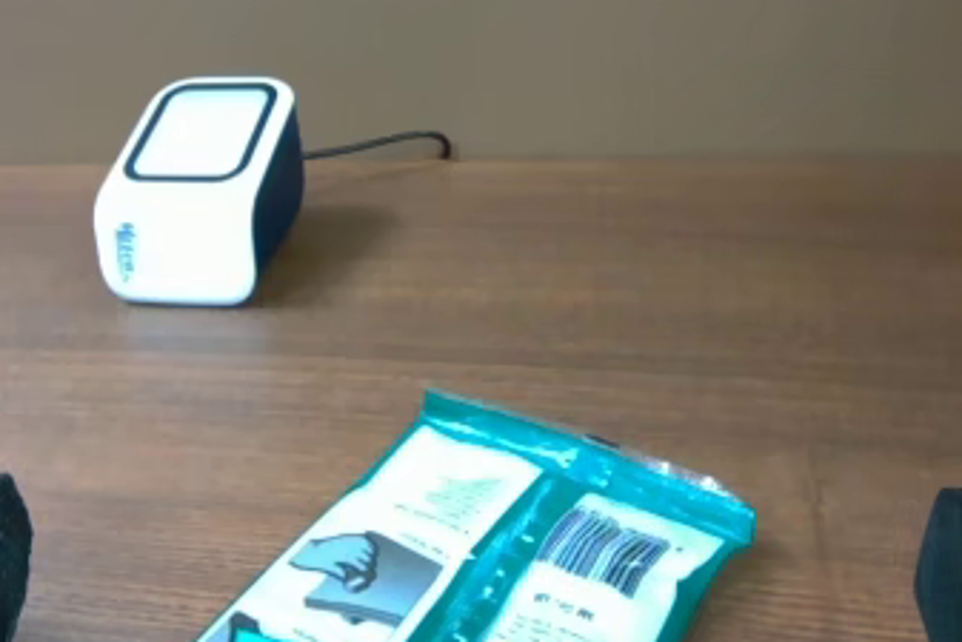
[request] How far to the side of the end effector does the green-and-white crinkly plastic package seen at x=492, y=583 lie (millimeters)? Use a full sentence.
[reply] The horizontal offset in the image from the tool tip to the green-and-white crinkly plastic package seen at x=492, y=583 is 5mm to the right.
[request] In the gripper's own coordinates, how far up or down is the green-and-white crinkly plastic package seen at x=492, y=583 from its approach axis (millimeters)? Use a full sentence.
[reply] The end-effector-frame vertical offset from the gripper line to the green-and-white crinkly plastic package seen at x=492, y=583 comes out to 163mm down.
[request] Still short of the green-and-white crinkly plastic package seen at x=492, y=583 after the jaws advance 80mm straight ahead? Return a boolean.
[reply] true
